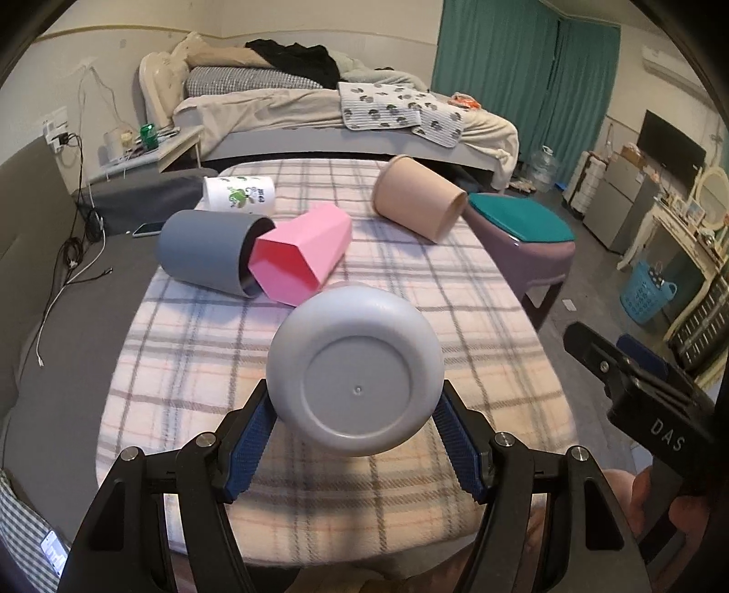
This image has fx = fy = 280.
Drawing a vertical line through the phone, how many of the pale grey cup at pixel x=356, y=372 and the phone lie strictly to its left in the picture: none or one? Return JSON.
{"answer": "none"}

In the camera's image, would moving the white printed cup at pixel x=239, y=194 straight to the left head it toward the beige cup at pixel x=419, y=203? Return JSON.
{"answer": "no"}

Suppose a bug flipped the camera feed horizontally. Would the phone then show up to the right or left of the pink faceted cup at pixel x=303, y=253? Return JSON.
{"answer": "right"}

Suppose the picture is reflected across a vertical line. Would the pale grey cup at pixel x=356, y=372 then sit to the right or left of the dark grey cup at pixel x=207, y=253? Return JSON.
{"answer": "left"}

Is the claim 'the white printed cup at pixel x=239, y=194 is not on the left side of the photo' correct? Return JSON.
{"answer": "no"}

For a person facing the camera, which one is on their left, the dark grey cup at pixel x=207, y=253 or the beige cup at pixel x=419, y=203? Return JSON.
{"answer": "the beige cup"}

